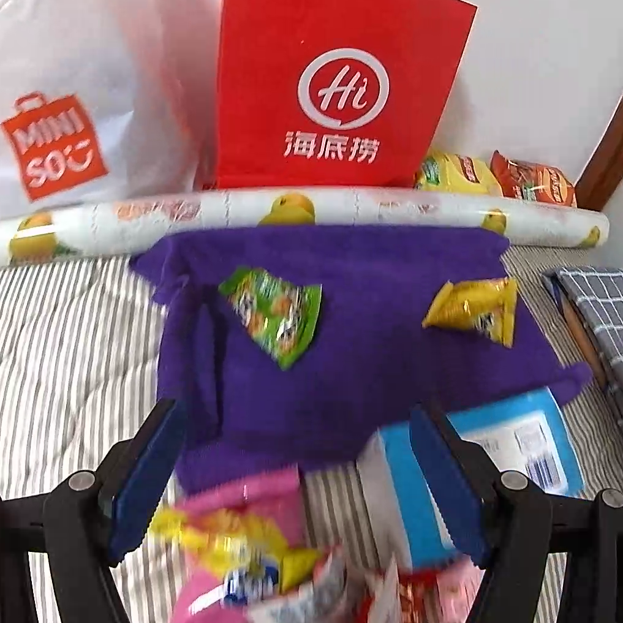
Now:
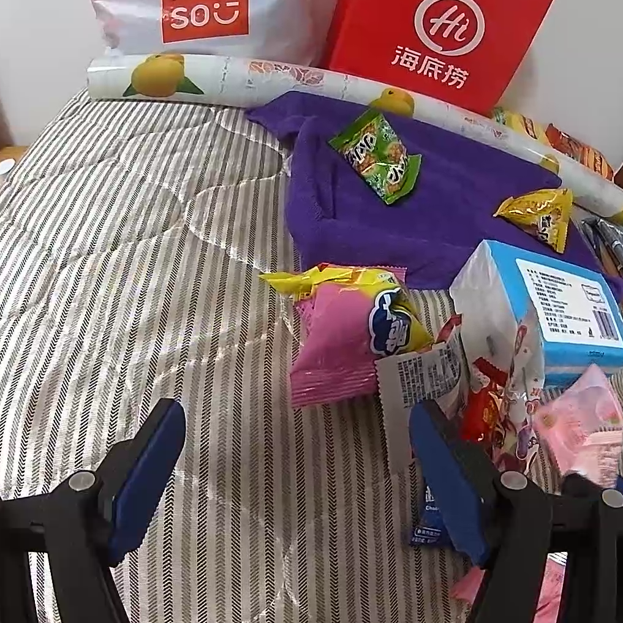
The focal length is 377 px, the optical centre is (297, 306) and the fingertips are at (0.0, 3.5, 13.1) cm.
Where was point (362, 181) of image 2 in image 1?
[254, 344]
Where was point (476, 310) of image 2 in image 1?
[378, 503]
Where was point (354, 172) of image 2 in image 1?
[245, 332]
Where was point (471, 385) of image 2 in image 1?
[364, 591]
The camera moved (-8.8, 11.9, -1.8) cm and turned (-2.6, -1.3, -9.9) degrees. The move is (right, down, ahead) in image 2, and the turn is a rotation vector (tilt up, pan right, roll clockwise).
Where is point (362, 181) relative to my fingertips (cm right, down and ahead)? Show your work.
Match in image 1: (254, 344)
Lens distortion: small
Without the rotation = (254, 344) rotated by (2.6, 1.3, 9.9) degrees = (258, 320)
Shift in y = 320 − 181 = 139 px
Pixels from centre = 320 − 306 = 14 px
Depth = (focal length × move down − pixels from centre × move ahead) ÷ shift = (377 × 11.9 − 14 × (-1.8)) ÷ 139 = (4486.3 − (-25.2)) ÷ 139 = 4511.5 ÷ 139 = 32.5 cm
Right of the camera ≈ 5.9 cm
Down from the camera ≈ -11.4 cm
From the fingertips = (right, down, depth) − fingertips = (5.9, -11.4, 32.5) − (0.0, 3.5, 13.1) = (5.9, -14.9, 19.4) cm
Is that point where the fingertips would close? no
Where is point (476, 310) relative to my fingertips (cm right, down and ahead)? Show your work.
Match in image 1: (378, 503)
Lens distortion: too large to triangulate
Depth ≈ 23.6 cm
Right of the camera ≈ 12.2 cm
Down from the camera ≈ 0.3 cm
From the fingertips = (right, down, depth) − fingertips = (12.2, 0.3, 23.6) − (0.0, 3.5, 13.1) = (12.2, -3.2, 10.5) cm
Is that point where the fingertips would close? no
